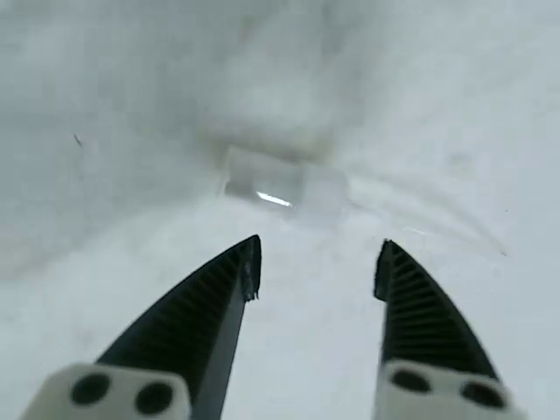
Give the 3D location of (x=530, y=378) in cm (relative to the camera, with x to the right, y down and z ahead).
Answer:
(16.4, 11.3, 26.5)

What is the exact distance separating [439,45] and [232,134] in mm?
91

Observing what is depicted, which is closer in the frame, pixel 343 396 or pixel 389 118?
pixel 389 118

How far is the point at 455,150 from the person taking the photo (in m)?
0.179

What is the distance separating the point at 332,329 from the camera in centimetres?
21.4

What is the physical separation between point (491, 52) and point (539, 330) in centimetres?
17.7

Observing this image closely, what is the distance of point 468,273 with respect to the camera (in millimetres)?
212

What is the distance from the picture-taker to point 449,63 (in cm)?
16.1

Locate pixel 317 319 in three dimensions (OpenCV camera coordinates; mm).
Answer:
(16, 58, 208)

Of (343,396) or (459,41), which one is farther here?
(343,396)

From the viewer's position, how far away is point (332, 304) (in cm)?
20.6

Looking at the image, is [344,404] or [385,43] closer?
[385,43]

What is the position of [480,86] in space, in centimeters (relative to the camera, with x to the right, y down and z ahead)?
(8.2, -5.3, 16.8)

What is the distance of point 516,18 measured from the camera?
15.7cm

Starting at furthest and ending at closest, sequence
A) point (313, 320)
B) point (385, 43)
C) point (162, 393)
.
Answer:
point (313, 320) → point (385, 43) → point (162, 393)

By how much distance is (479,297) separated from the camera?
0.726 feet

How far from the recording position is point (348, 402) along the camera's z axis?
24.1 cm

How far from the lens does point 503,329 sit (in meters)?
0.237

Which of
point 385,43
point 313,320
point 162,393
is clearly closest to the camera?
point 162,393

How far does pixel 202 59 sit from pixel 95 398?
0.402 ft

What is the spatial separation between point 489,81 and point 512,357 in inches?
7.04

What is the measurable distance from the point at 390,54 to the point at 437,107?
0.032 meters

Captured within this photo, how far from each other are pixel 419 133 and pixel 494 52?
1.69 inches
